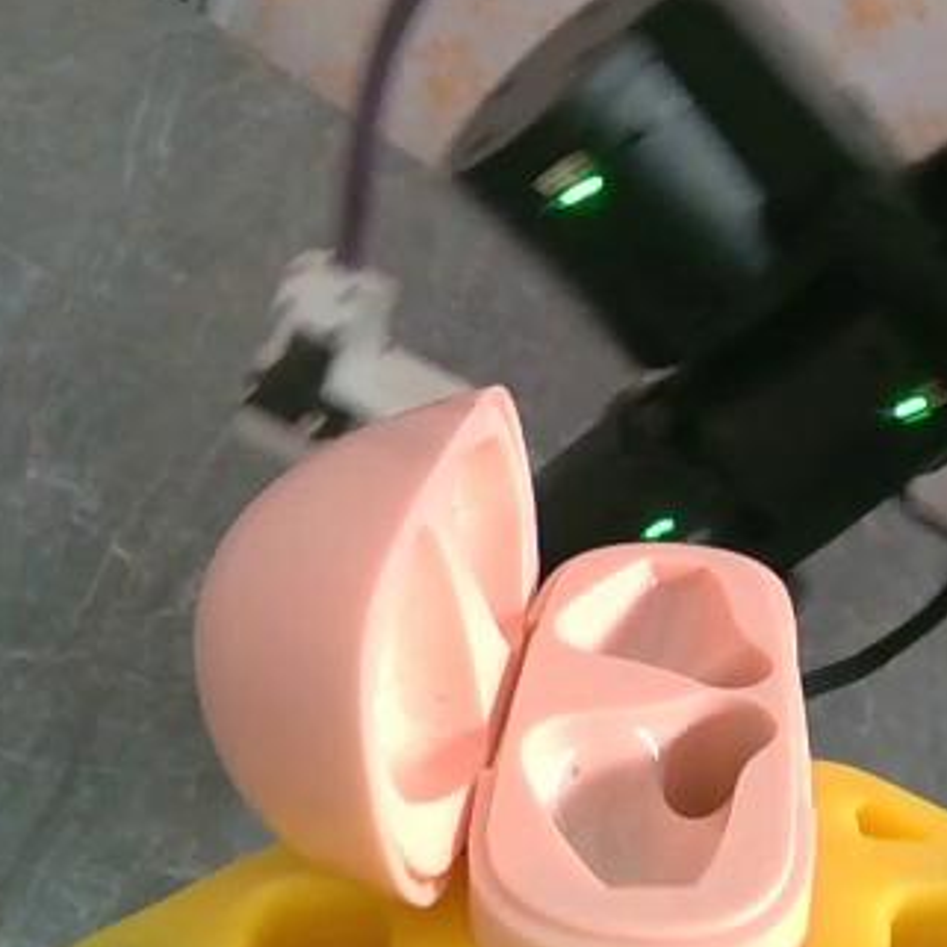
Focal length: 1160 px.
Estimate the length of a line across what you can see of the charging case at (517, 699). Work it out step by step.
Actual size: about 4.1 cm
Edges: (263, 493), (803, 932)
Size in the image = sqrt((803 - 263)^2 + (932 - 493)^2) = 696 px
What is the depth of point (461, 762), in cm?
7.4
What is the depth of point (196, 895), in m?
0.070
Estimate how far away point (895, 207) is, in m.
0.221
